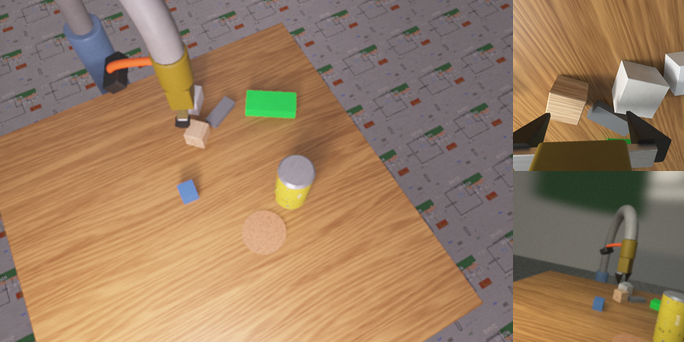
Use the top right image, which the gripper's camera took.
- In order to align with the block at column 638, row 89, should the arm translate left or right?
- right
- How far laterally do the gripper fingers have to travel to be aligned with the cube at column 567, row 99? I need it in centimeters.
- 2.4 cm left
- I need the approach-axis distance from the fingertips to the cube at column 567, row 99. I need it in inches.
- 0.9 in
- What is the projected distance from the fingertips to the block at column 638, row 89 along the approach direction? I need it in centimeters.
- 1.5 cm
